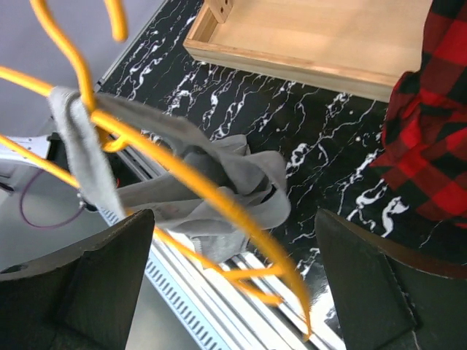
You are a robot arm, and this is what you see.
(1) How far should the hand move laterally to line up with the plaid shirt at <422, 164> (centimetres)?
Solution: right 26.9
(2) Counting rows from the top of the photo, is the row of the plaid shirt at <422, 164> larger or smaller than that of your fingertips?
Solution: smaller
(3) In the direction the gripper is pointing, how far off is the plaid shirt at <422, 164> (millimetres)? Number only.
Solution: 194
